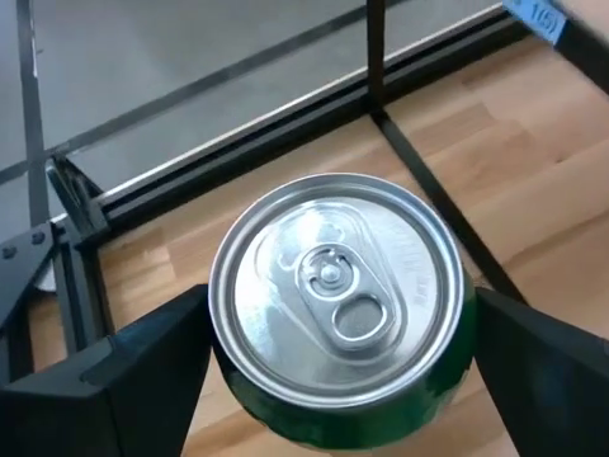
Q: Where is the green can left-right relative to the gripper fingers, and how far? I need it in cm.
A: 0.3 centimetres to the left
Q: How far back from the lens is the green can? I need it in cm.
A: 8.7 centimetres
